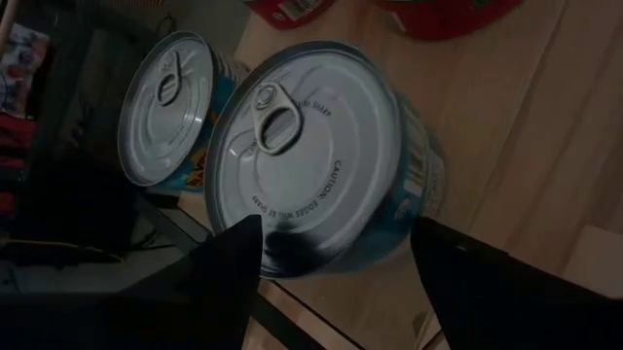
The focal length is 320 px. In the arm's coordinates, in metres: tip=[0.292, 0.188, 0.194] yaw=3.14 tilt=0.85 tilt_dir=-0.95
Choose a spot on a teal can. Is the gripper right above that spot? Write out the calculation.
Teal can: at (311, 159)
Spot straight below the gripper: (342, 233)
Gap right in the image ≈ -0.001 m
Gap up in the image ≈ 0.022 m
Image right, in the arm's axes = (cos(yaw), sin(yaw)) = (cos(3.14), sin(3.14)) = (-1.000, 0.002)
Image up, in the arm's axes = (-sin(yaw), cos(yaw)) = (-0.002, -1.000)
Move = gap right × image right + gap up × image up = -0.001 × (-1.000, 0.002) + 0.022 × (-0.002, -1.000) = (0.001, -0.022) m
New position = tip + move = (0.292, 0.188) + (0.001, -0.022) = (0.293, 0.166) m
Distance to move = √(0.001² + (-0.022)²) = 0.022 m
Lined up (within 0.02 m)? 0.022 ≥ 0.02, so no
